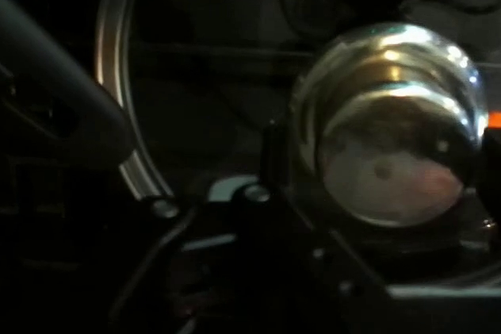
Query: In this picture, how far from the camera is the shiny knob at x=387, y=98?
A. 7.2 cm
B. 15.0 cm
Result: B.
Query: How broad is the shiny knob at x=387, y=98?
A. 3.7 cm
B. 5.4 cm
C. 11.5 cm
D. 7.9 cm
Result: B.
